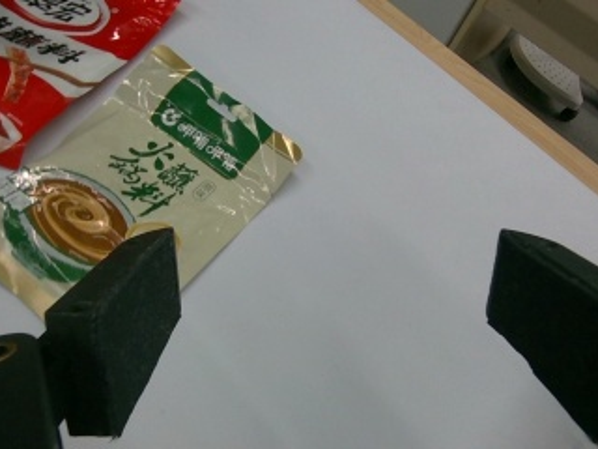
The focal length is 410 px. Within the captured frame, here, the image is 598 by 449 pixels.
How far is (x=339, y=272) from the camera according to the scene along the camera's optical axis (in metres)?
0.255

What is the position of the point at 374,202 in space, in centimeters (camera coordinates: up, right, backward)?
(1.6, 5.5, -29.5)

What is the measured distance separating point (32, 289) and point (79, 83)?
0.483 ft

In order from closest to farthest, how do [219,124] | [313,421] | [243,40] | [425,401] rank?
[313,421] → [425,401] → [219,124] → [243,40]

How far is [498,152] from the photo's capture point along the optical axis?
0.371m

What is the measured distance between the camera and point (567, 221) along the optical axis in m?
0.342

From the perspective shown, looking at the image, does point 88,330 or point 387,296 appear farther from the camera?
point 387,296

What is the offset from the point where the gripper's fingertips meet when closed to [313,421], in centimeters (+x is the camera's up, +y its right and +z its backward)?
(-9.2, -0.2, -9.0)

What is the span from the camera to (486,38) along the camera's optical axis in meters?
1.566

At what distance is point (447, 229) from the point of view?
300mm

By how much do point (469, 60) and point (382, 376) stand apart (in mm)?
1726

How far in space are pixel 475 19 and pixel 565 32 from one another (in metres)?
0.271

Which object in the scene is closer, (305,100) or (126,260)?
(126,260)

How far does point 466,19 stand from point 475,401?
4.618ft

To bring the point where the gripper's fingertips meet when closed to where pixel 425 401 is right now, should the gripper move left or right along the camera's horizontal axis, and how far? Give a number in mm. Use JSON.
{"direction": "right", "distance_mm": 61}

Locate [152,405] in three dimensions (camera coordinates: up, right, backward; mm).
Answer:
(-83, -68, -187)

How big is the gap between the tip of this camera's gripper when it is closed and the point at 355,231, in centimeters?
16.7

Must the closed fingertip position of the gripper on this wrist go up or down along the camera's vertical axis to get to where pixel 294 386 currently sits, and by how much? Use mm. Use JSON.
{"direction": "down", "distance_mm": 77}

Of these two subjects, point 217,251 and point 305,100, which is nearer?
point 217,251

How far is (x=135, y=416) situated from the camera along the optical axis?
0.183 meters

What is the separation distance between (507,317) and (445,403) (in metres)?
0.161

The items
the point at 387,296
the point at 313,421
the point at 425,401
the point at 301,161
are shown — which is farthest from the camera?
the point at 301,161

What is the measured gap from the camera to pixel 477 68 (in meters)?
1.684

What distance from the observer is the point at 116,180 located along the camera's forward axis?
0.763 feet

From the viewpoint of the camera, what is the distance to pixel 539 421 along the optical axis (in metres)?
0.235

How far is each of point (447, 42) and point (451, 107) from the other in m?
1.193

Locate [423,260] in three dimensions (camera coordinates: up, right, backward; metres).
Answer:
(-0.025, 0.085, -0.277)
